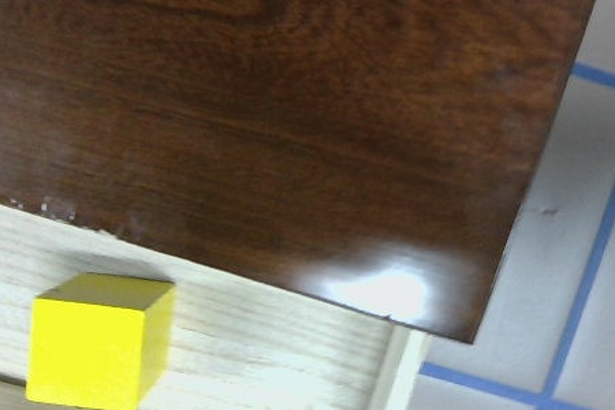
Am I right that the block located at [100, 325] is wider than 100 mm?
no
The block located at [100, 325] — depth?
Approximately 28.6 cm.
